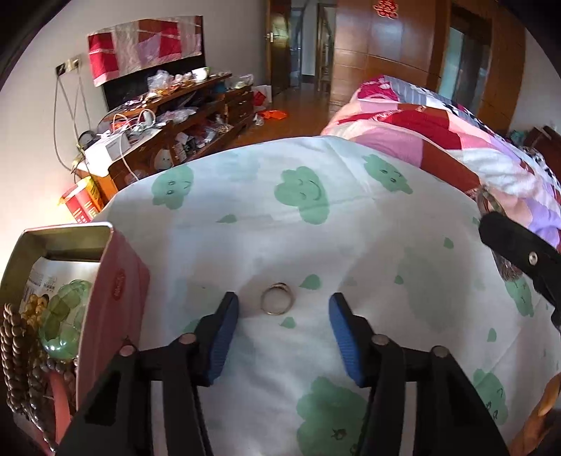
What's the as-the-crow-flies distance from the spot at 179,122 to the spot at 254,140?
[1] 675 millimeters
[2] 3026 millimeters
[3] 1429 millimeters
[1]
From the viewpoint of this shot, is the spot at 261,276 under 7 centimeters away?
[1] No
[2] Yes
[1]
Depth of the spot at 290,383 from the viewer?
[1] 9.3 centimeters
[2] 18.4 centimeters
[1]
